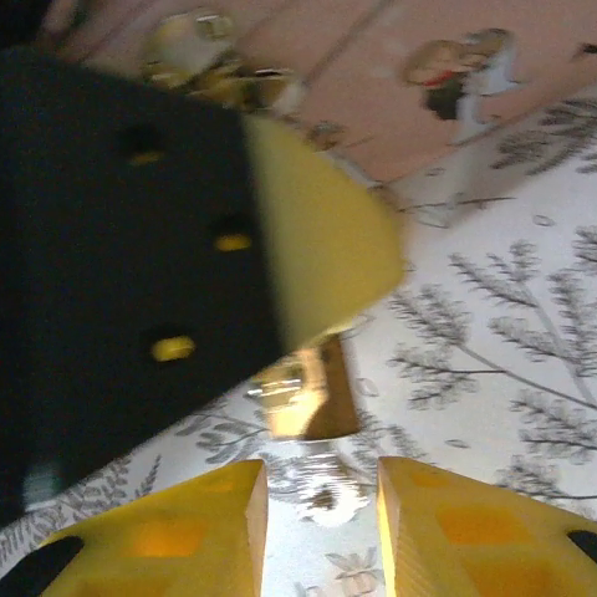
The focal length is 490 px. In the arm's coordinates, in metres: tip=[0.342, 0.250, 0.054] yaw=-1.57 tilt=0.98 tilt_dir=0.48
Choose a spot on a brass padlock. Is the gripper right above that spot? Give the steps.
Brass padlock: pixel (310, 391)
Where the gripper would land: (321, 483)
Error right in the picture: about 0.004 m
Error up in the picture: about 0.016 m
Picture right, in the arm's axes = (cos(yaw), sin(yaw)) = (cos(-1.57), sin(-1.57)) = (0.001, -1.000)
Picture up, in the arm's axes = (-sin(yaw), cos(yaw)) = (1.000, 0.001)
Move = error right * picture right + error up * picture up = 0.004 * (0.001, -1.000) + 0.016 * (1.000, 0.001) = (0.016, -0.004) m
Goal = tip + move = (0.342, 0.250) + (0.016, -0.004) = (0.358, 0.246) m
Length of the move = sqrt(0.016^2 + (-0.004)^2) = 0.016 m
Lined up (within 0.02 m)? 0.016 < 0.02, so yes
